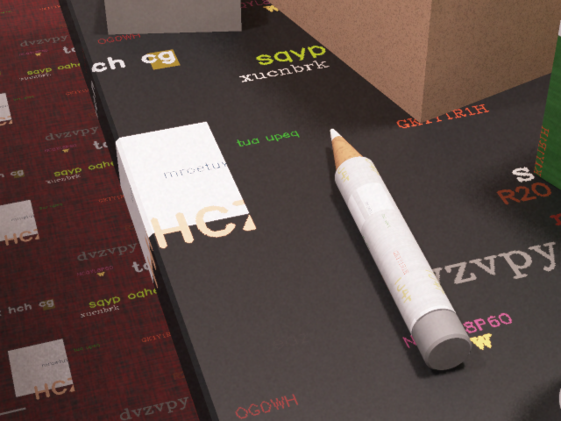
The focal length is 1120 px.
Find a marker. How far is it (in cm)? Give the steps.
Location: (400, 260)
Edge pixels: (374, 257), (413, 237)
Apparent span = √((413 − 374)² + (257 − 237)²) = 44 px
Actual span ≈ 1.7 cm
Distance from the camera = focal length × actual span / apparent span = 1120 × 1.7 / 44 = 43.3 cm
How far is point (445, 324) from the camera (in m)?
0.40
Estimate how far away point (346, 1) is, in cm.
53.9
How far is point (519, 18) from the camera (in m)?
0.52
